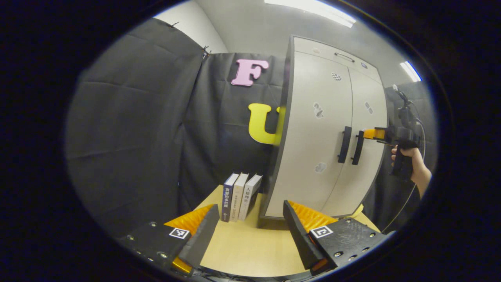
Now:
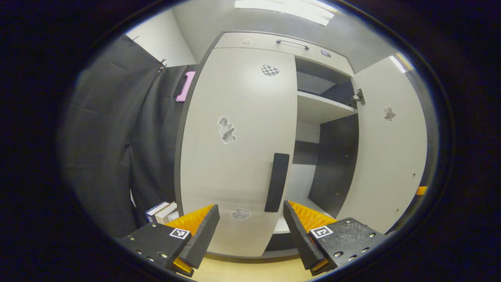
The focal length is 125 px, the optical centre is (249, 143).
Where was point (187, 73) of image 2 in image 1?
[238, 61]
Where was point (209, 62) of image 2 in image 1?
[299, 63]
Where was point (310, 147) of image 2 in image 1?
hidden
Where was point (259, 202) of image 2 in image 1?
[331, 158]
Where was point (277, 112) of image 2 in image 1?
[342, 104]
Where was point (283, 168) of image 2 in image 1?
[347, 135]
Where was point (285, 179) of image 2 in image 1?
[348, 142]
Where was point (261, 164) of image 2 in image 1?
[334, 133]
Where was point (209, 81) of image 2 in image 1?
[304, 78]
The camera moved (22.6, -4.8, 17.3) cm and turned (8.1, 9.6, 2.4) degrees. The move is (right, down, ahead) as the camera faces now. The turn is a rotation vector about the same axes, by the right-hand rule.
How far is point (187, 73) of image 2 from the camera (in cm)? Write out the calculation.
Same point in image 1: (238, 61)
Lens distortion: too large to triangulate
Estimated depth: about 80.1 cm
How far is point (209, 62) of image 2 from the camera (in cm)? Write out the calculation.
Same point in image 1: (299, 63)
Lens distortion: too large to triangulate
Estimated depth: about 27.4 cm
